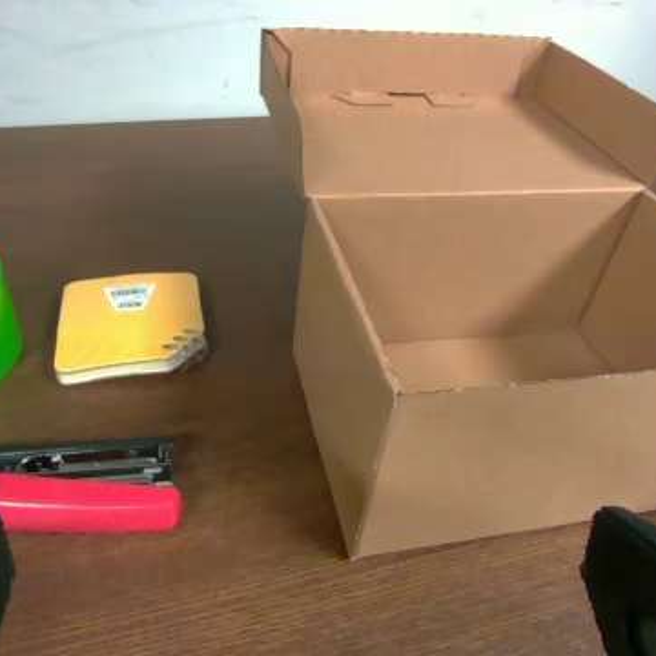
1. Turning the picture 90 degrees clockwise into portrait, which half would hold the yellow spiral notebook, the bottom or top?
Top.
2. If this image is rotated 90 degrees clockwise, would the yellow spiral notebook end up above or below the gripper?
Above.
